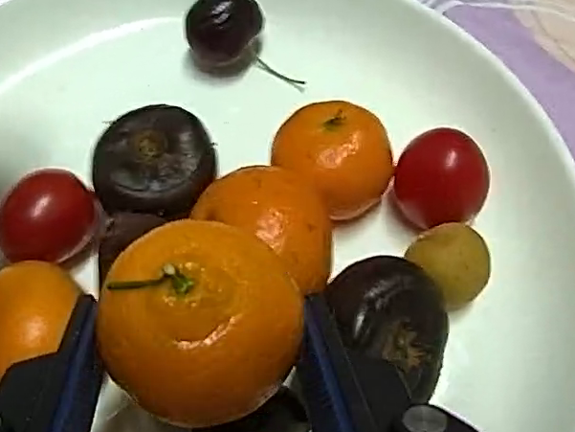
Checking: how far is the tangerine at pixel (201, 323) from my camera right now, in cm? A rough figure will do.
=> 10 centimeters
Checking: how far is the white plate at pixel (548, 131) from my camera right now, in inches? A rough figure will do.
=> 6 inches
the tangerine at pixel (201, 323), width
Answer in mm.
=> 37 millimeters
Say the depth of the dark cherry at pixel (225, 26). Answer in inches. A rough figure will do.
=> 8 inches
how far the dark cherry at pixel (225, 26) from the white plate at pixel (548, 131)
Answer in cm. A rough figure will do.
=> 12 centimeters
